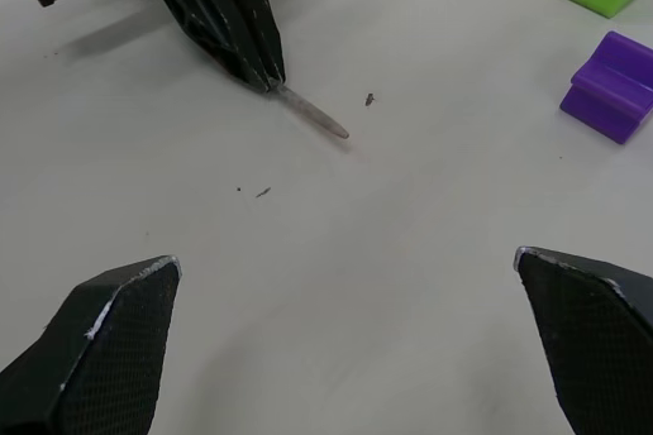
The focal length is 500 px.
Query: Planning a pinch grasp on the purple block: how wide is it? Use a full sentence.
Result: The real-world width of the purple block is close to 0.03 metres.
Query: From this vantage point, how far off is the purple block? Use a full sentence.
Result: The purple block appears at a camera distance of 0.18 metres.
